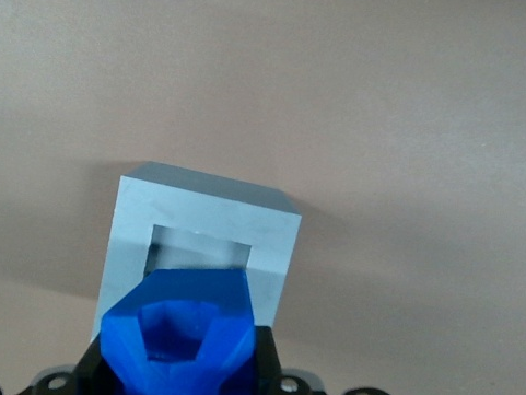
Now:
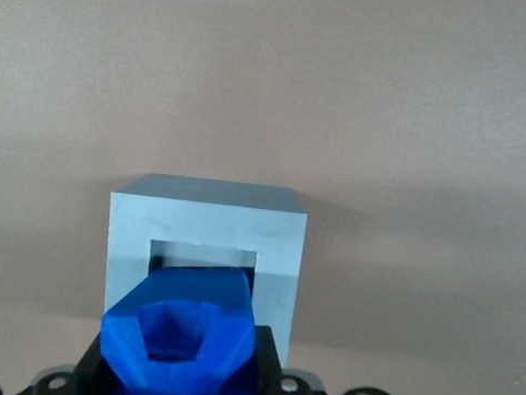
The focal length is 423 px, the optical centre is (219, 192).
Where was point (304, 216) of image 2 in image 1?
[298, 217]
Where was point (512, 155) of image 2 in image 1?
[483, 182]
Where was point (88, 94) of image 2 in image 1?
[98, 78]
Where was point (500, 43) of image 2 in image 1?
[484, 79]
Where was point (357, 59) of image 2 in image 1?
[356, 77]
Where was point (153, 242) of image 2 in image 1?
[156, 227]
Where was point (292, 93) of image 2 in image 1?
[293, 101]
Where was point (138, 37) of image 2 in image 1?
[153, 29]
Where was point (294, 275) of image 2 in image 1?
[283, 273]
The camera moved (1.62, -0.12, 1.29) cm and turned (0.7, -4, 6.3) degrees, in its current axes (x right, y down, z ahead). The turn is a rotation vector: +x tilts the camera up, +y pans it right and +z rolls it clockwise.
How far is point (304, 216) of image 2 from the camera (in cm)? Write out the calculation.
Same point in image 1: (298, 217)
Lens distortion: small
With the camera's turn undone = (298, 217) rotated by (-0.7, 4, -6.3) degrees = (332, 212)
Disparity in x = 332 − 304 = 28 px
Pixels from centre = 332 − 219 = 113 px
Depth = (focal length × move right − pixels from centre × move ahead) / disparity = (423 × 1.62 − 113 × 1.29) / 28 = (685.26 − 145.77) / 28 = 539.49 / 28 = 19.3 cm
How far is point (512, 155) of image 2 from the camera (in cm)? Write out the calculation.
Same point in image 1: (483, 182)
Lens distortion: small
With the camera's turn undone = (483, 182) rotated by (-0.7, 4, -6.3) degrees = (523, 155)
Disparity in x = 523 − 512 = 11 px
Pixels from centre = 523 − 219 = 304 px
Depth = (focal length × move right − pixels from centre × move ahead) / disparity = (423 × 1.62 − 304 × 1.29) / 11 = (685.26 − 392.16) / 11 = 293.1 / 11 = 26.6 cm
